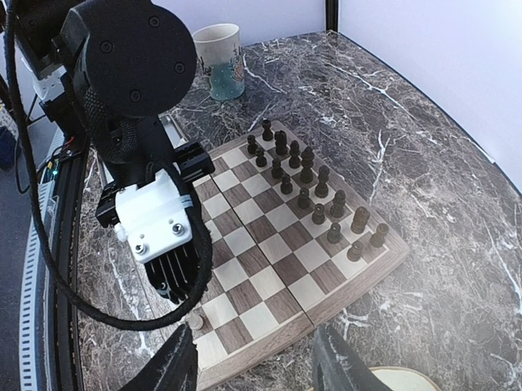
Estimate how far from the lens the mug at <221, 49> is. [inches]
17.5
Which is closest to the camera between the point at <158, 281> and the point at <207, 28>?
point at <158, 281>
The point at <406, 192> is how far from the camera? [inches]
14.2
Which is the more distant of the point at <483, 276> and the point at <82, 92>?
point at <483, 276>
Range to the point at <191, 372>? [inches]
3.4
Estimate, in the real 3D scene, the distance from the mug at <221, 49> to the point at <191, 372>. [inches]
19.1
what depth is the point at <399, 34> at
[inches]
20.2
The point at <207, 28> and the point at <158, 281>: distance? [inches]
19.7
